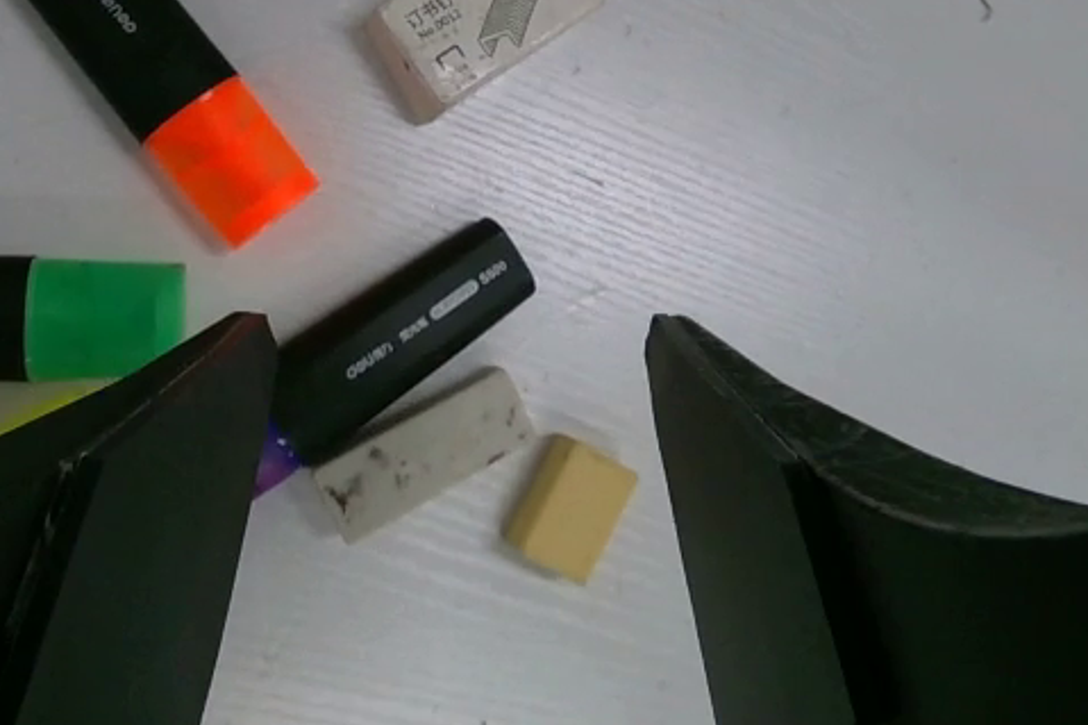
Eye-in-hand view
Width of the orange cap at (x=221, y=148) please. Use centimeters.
About 2.6 centimeters.
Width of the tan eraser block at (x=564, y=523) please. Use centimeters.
About 2.4 centimeters.
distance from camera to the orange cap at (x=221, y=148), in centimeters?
About 20.1 centimeters.
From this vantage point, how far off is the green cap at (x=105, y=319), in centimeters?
About 19.1 centimeters.
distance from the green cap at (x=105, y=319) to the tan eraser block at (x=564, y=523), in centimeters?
About 12.1 centimeters.
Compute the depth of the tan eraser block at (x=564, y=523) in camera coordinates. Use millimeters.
About 227 millimeters.
